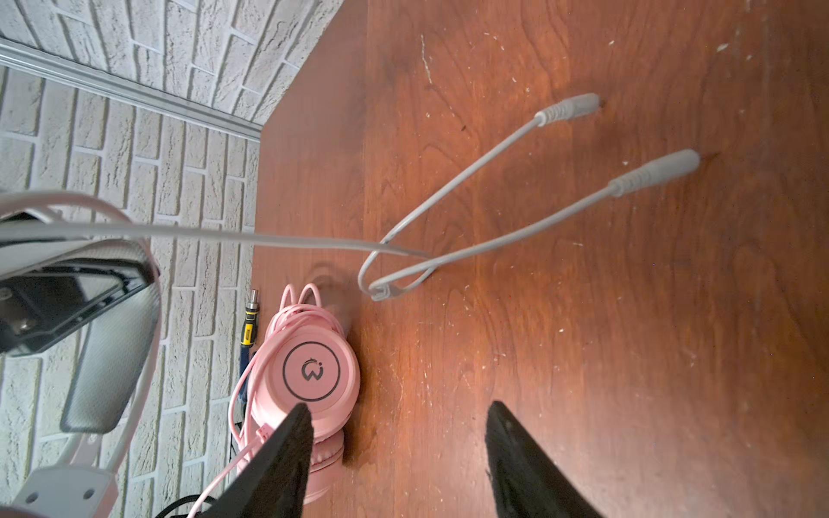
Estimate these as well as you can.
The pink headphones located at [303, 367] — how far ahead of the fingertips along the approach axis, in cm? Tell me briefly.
Roughly 13.1 centimeters.
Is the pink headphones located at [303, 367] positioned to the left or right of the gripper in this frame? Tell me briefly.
Left for the pink headphones located at [303, 367].
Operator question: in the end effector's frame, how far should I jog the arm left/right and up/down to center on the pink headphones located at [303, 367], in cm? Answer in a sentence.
Move the gripper 8.2 centimeters left and 11.9 centimeters down.
